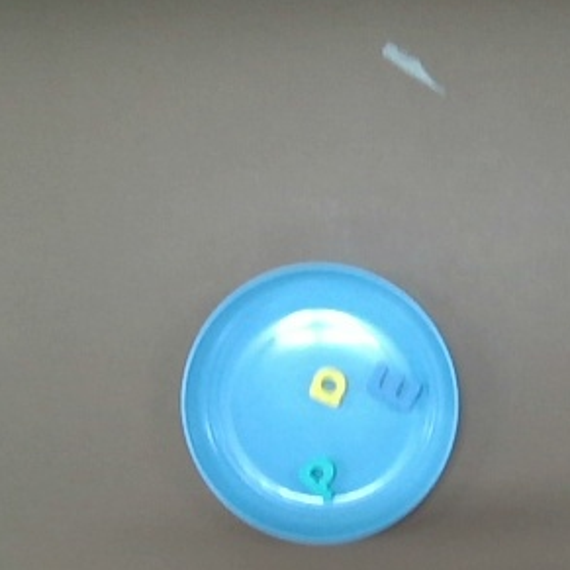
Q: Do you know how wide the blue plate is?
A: 19.4 centimeters.
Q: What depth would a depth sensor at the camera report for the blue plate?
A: 55.0 centimeters.
